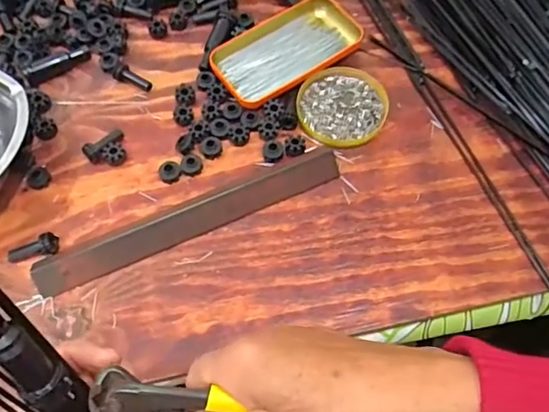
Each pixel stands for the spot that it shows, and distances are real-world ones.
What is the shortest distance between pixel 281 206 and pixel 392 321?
5.21 inches

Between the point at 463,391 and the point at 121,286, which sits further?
the point at 121,286

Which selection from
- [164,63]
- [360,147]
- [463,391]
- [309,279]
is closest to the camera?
[463,391]

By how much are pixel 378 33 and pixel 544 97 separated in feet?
0.571

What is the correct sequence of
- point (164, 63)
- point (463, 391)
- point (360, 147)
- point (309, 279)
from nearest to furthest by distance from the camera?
1. point (463, 391)
2. point (309, 279)
3. point (360, 147)
4. point (164, 63)

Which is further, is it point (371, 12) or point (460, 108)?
point (371, 12)

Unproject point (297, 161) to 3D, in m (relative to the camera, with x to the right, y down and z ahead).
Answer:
(0.020, -0.039, 0.464)

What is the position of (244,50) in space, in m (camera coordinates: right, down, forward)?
(-0.030, -0.156, 0.520)

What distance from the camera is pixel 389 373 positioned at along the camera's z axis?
218mm

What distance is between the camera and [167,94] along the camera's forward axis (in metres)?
0.505

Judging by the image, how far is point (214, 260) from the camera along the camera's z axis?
0.428 metres

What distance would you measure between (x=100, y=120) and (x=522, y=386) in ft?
1.386

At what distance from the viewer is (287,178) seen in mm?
459

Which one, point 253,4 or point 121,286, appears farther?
point 253,4

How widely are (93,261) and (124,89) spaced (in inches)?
7.15

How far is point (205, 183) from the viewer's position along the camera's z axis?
1.516 ft

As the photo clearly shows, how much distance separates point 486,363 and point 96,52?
0.465 meters

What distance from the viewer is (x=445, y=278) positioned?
16.59 inches

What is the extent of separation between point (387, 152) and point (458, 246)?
0.347 feet

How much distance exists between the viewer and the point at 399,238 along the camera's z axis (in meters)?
0.436

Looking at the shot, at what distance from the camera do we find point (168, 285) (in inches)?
16.56

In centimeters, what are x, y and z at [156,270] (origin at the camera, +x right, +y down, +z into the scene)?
(-9.7, 5.3, 42.6)

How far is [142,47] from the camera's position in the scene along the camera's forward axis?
53.2cm
